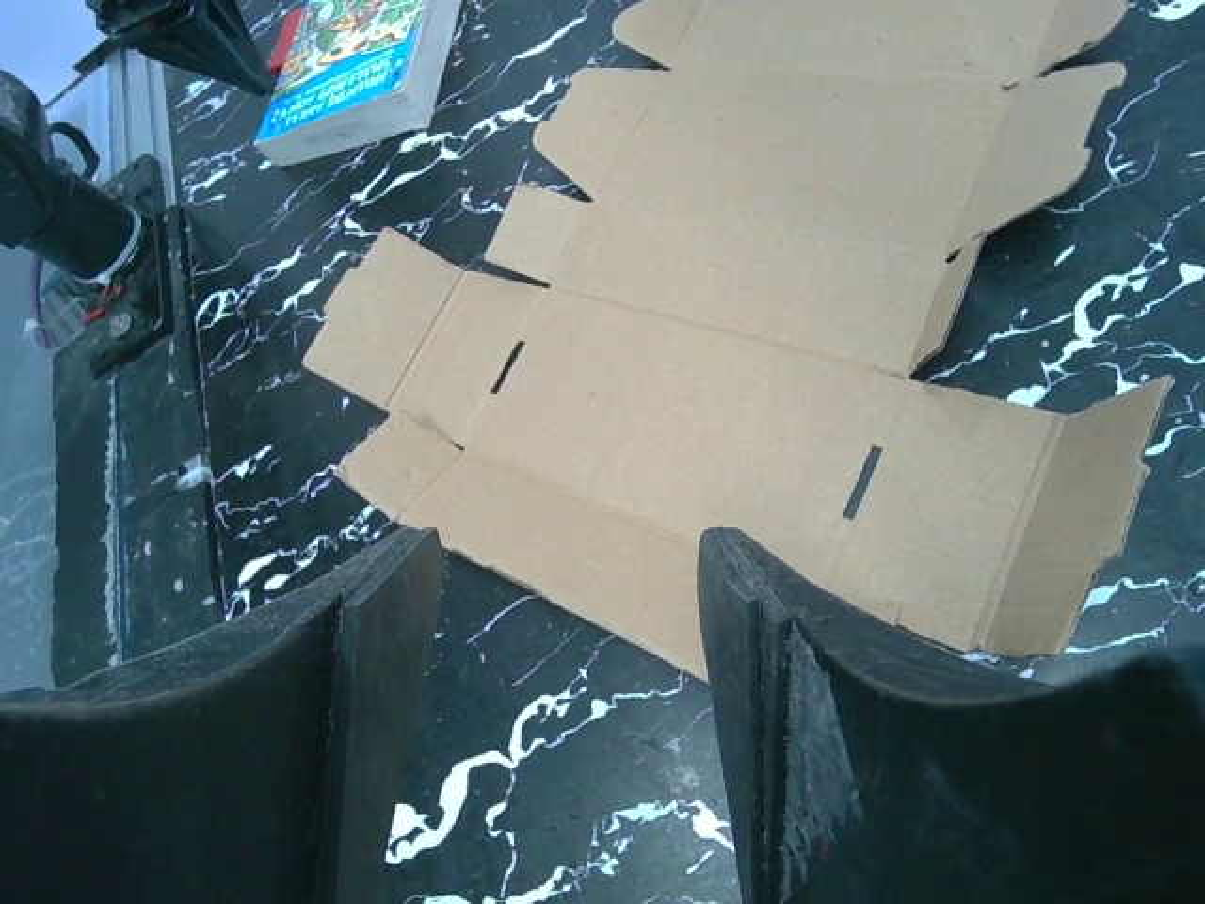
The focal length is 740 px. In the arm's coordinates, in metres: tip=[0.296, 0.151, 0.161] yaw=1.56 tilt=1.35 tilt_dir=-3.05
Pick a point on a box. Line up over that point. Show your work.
Box: at (801, 187)
Spot straight below the gripper: (729, 662)
Offset right in the picture ≈ 0.053 m
Offset up in the picture ≈ 0.205 m
Picture right, in the arm's axes = (cos(yaw), sin(yaw)) = (cos(1.56), sin(1.56)) = (0.011, 1.000)
Picture up, in the arm's axes = (-sin(yaw), cos(yaw)) = (-1.000, 0.011)
Move = offset right × picture right + offset up × picture up = 0.053 × (0.011, 1.000) + 0.205 × (-1.000, 0.011) = (-0.204, 0.055) m
Goal = tip + move = (0.296, 0.151) + (-0.204, 0.055) = (0.092, 0.206) m
Length of the move = √((-0.204)² + 0.055²) = 0.211 m
Lined up already (within 0.02 m)? 0.211 ≥ 0.02, so no
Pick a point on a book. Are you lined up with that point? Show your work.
Book: at (366, 61)
Spot straight below the gripper: (729, 662)
Offset right in the picture ≈ -0.191 m
Offset up in the picture ≈ 0.381 m
Picture right, in the arm's axes = (cos(yaw), sin(yaw)) = (cos(1.56), sin(1.56)) = (0.011, 1.000)
Picture up, in the arm's axes = (-sin(yaw), cos(yaw)) = (-1.000, 0.011)
Move = offset right × picture right + offset up × picture up = -0.191 × (0.011, 1.000) + 0.381 × (-1.000, 0.011) = (-0.383, -0.187) m
Goal = tip + move = (0.296, 0.151) + (-0.383, -0.187) = (-0.087, -0.036) m
Length of the move = √((-0.383)² + (-0.187)²) = 0.426 m
Lined up (within 0.02 m)? 0.426 ≥ 0.02, so no
